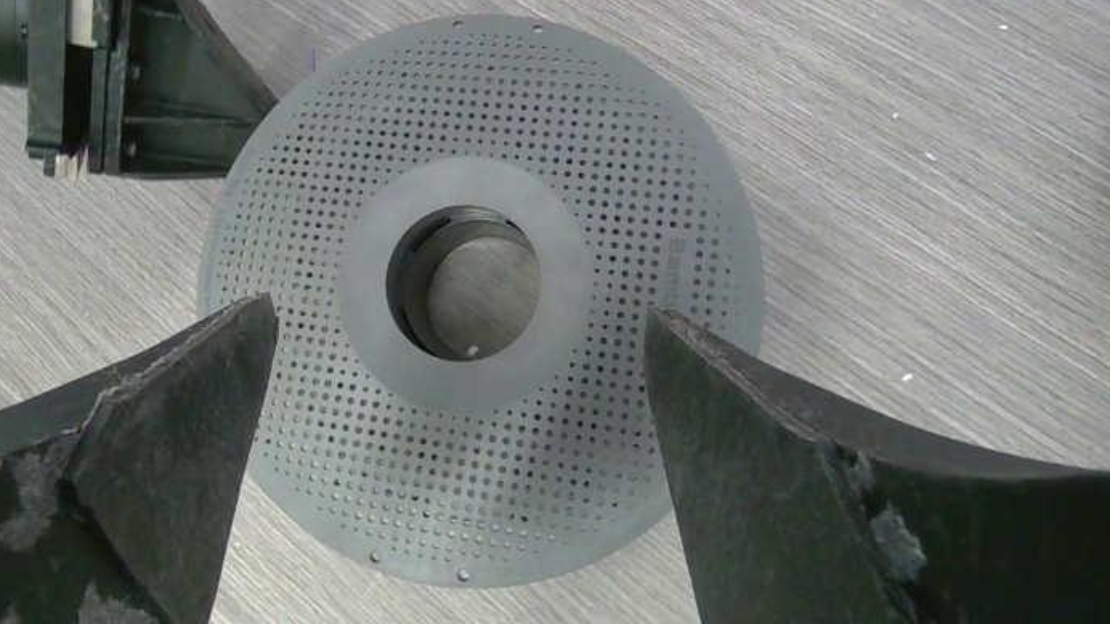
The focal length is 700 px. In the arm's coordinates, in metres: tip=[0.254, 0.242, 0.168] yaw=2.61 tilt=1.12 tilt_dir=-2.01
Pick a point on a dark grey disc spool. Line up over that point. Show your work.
Dark grey disc spool: at (486, 141)
Spot straight below the gripper: (507, 349)
Error right in the picture ≈ -0.006 m
Error up in the picture ≈ 0.073 m
Picture right, in the arm's axes = (cos(yaw), sin(yaw)) = (cos(2.61), sin(2.61)) = (-0.862, 0.507)
Picture up, in the arm's axes = (-sin(yaw), cos(yaw)) = (-0.507, -0.862)
Move = error right × picture right + error up × picture up = -0.006 × (-0.862, 0.507) + 0.073 × (-0.507, -0.862) = (-0.032, -0.066) m
Goal = tip + move = (0.254, 0.242) + (-0.032, -0.066) = (0.222, 0.176) m
Distance to move = √((-0.032)² + (-0.066)²) = 0.073 m
Lined up before moving (within 0.02 m)? 0.073 ≥ 0.02, so no
